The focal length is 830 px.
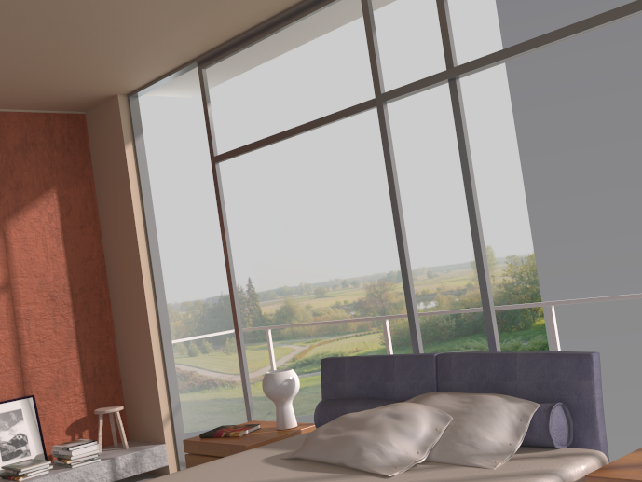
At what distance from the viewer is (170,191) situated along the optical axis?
23593mm

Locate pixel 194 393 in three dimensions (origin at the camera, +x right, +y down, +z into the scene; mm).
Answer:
(-3610, 4356, 23307)

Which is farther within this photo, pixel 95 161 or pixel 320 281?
pixel 320 281

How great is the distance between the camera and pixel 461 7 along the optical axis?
24.5m

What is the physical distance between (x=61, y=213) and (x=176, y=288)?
16.7 m

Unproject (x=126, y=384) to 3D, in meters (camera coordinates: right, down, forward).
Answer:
(-1.67, 1.23, 7.00)

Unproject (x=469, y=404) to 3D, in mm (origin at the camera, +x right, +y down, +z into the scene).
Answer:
(654, 722, 3682)

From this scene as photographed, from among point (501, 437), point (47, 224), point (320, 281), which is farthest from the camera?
point (320, 281)

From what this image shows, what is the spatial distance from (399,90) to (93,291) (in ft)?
11.6

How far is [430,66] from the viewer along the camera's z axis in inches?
957

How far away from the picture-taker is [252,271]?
77.5ft

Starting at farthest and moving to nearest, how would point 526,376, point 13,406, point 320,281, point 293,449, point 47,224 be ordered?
1. point 320,281
2. point 47,224
3. point 13,406
4. point 293,449
5. point 526,376

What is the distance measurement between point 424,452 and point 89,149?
470 centimetres

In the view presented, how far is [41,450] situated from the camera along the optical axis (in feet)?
21.0

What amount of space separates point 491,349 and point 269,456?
131 cm

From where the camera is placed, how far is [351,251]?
23.8 m

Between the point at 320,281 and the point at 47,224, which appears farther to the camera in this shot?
the point at 320,281

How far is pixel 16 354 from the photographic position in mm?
6452

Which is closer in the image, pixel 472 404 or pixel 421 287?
pixel 472 404

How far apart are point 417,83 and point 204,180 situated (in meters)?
19.4

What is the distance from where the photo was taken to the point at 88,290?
6965mm

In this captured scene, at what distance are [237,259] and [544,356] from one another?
66.2 ft

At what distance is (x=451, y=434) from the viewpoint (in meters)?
3.55
